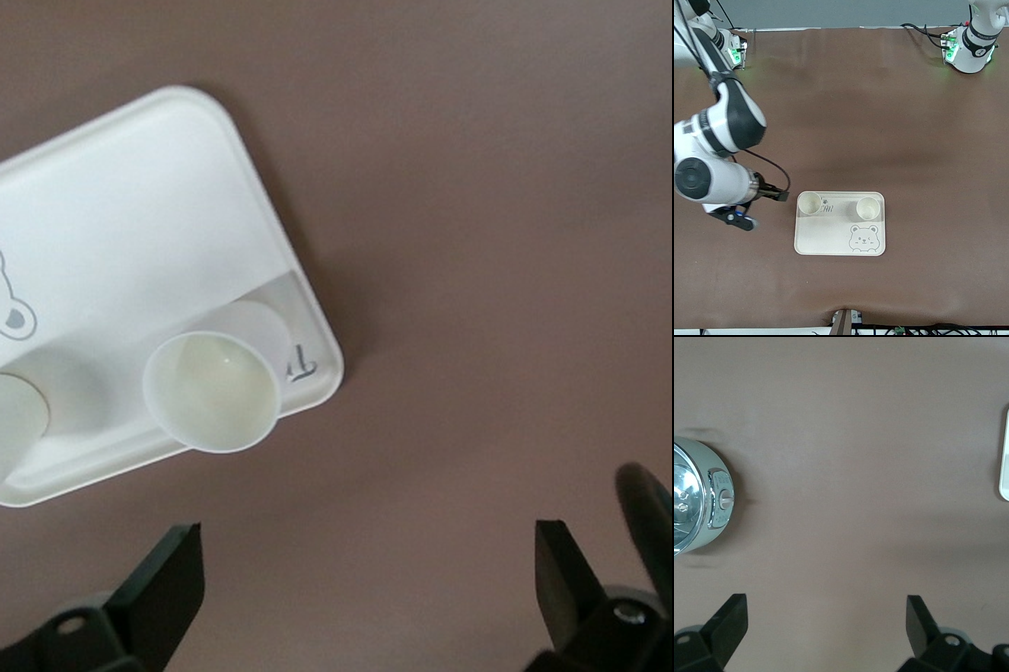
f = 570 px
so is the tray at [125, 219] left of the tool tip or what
Yes.

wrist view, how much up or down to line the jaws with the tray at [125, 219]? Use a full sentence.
Measured in the wrist cam image, the tray at [125, 219]'s vertical distance from the end effector's aim line is 4.1 inches up.

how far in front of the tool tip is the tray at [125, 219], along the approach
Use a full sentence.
To be level with the tray at [125, 219], the gripper must still advance 8.3 inches.

